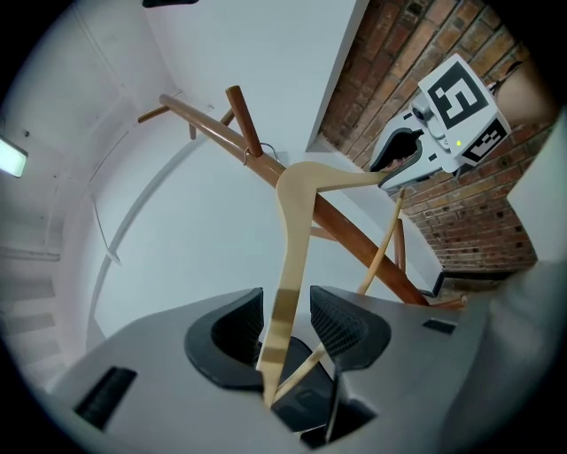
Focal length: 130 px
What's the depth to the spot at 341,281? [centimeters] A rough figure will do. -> 69
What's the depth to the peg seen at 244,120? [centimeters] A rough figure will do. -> 13
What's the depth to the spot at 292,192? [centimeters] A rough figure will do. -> 15
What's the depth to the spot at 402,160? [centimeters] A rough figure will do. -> 17
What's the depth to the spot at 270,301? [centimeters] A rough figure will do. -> 65
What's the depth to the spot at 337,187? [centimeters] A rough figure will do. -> 17
